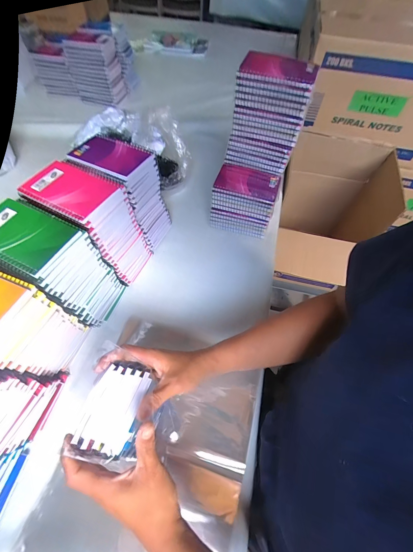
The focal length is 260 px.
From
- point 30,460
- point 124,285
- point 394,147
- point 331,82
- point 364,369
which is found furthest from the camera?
point 394,147

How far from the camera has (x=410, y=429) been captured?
6.55 inches

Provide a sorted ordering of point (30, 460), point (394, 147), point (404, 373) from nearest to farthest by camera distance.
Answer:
point (404, 373)
point (30, 460)
point (394, 147)

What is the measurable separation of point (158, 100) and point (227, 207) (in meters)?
1.007

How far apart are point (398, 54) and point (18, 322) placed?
930 millimetres

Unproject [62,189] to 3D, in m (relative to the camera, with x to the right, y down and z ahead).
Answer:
(-0.217, -0.130, 0.391)

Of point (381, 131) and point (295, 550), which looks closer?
point (295, 550)

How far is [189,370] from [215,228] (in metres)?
0.372

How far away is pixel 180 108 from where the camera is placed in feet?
3.984

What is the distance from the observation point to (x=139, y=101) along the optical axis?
39.16 inches

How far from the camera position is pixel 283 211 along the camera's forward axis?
1102 millimetres

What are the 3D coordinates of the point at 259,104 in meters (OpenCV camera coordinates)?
(0.096, -0.307, 0.466)

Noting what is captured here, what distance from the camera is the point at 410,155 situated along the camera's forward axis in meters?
0.792

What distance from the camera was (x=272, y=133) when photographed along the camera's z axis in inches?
19.72

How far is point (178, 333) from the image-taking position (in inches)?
19.09

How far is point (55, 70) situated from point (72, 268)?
89.5cm

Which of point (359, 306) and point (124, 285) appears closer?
point (359, 306)

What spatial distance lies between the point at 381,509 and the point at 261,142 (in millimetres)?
549

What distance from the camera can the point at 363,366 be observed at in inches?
8.13

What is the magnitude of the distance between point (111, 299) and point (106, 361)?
0.188 m

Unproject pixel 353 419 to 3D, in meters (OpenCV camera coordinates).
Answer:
(0.115, 0.112, 0.203)

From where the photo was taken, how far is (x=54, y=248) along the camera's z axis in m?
0.331

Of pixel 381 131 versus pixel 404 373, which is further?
pixel 381 131
